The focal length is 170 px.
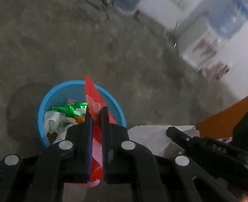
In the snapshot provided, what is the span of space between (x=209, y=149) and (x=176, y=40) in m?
1.49

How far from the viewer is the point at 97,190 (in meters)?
0.61

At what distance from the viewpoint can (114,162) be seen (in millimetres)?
78

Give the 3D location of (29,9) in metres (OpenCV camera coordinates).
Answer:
(-0.506, -0.488, 0.745)

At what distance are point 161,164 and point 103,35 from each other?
0.99 m

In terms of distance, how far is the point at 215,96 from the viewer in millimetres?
1481

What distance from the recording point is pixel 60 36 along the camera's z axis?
794 mm

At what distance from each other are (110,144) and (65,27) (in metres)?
0.91

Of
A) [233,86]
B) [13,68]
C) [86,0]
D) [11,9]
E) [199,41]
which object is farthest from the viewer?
[233,86]

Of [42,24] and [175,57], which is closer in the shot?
[42,24]

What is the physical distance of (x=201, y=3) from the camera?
3.939ft

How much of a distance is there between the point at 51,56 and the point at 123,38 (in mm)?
509

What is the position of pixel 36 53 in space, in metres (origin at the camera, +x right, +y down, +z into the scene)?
(-0.390, -0.203, 0.682)

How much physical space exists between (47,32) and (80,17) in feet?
0.87

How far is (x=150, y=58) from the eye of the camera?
3.706ft

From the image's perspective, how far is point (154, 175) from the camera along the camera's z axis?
2.59 inches

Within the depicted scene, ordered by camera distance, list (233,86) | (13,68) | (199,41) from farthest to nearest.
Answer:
(233,86) → (199,41) → (13,68)

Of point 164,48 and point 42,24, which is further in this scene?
point 164,48

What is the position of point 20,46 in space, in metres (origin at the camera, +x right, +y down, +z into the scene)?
(-0.459, -0.228, 0.644)

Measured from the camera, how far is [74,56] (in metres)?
0.80

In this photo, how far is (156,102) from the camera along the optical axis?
38.66 inches

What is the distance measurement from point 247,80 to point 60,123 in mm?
2042

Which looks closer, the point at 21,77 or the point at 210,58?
the point at 21,77
